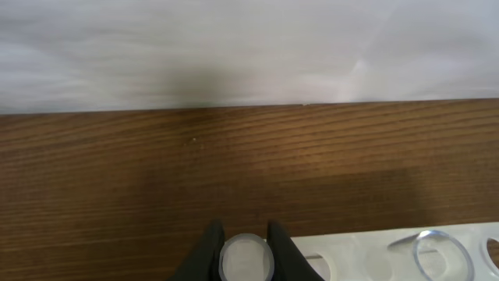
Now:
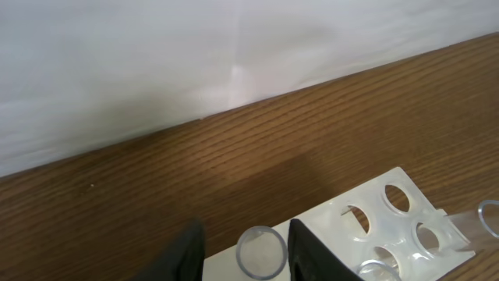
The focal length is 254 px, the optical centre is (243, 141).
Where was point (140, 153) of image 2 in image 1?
[241, 122]
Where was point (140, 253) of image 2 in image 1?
[226, 213]
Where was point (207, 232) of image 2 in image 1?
[291, 215]
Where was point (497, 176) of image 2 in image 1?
out of view
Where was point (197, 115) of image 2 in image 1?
[301, 100]
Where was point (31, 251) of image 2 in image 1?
[138, 180]
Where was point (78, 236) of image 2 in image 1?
[175, 180]
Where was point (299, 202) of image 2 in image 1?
[390, 217]
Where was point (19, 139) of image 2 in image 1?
[151, 81]
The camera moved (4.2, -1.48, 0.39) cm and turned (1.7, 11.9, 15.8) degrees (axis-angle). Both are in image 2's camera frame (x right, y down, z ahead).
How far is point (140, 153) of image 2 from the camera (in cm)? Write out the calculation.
Same point in image 1: (241, 122)
Lens distortion: small
Without the rotation = (241, 122) rotated by (-1.7, -11.9, -15.8) degrees = (184, 138)
Parallax in x = 184 - 140 = 44 px
Pixels from centre = 184 - 243 = -59 px
Depth = (focal length * move right - pixels from centre * move ahead) / parallax = (254 * 4.2 - (-59) * 0.39) / 44 = (1066.8 - (-23.01)) / 44 = 1089.81 / 44 = 24.8 cm
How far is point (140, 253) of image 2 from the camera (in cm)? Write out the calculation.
Same point in image 1: (226, 213)
Lens distortion: small
Without the rotation = (226, 213) rotated by (-1.7, -11.9, -15.8) degrees = (194, 233)
Parallax in x = 194 - 140 = 54 px
Pixels from centre = 194 - 243 = -49 px
Depth = (focal length * move right - pixels from centre * move ahead) / parallax = (254 * 4.2 - (-49) * 0.39) / 54 = (1066.8 - (-19.11)) / 54 = 1085.91 / 54 = 20.1 cm
